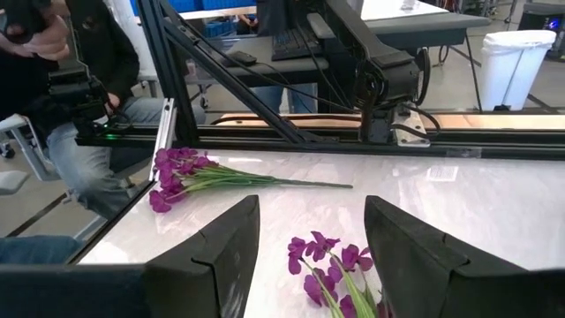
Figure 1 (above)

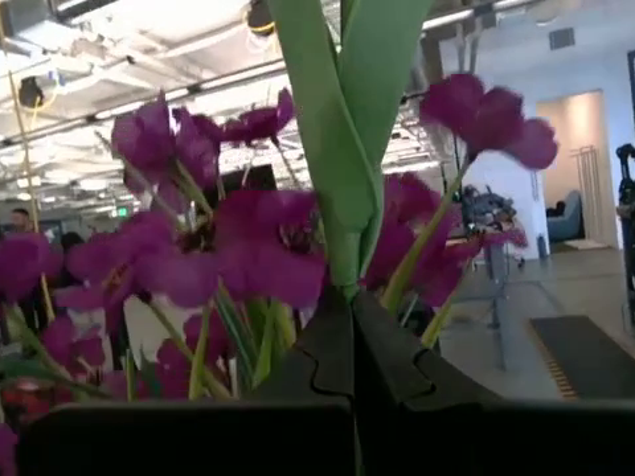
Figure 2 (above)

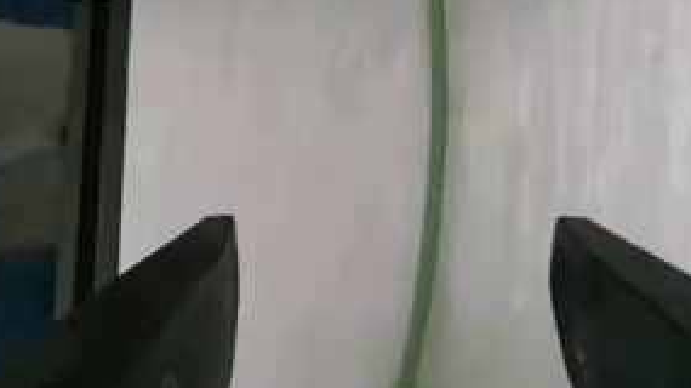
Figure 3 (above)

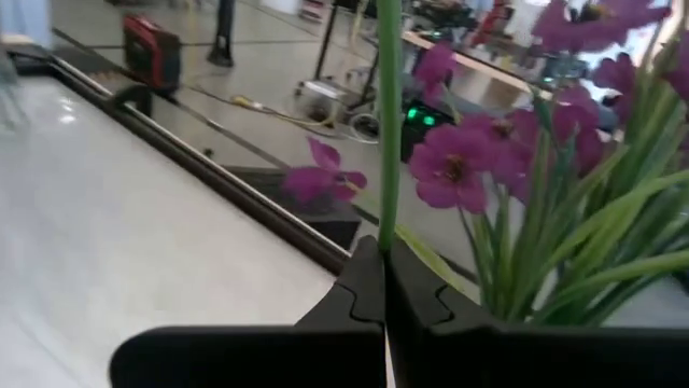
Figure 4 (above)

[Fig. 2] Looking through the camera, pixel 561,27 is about 3.75 m away.
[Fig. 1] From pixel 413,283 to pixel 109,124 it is 0.71 m.
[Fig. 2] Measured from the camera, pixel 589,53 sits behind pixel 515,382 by 1.30 m.
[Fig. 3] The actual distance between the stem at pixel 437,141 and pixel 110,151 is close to 0.10 m.
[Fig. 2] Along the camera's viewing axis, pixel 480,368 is 2.70 m out.
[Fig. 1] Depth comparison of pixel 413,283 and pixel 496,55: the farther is pixel 496,55.
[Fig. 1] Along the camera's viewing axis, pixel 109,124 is 0.63 m out.
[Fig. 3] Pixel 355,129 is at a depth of 0.20 m.
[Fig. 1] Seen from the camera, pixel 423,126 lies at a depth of 0.53 m.
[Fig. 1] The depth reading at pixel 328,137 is 0.53 m.
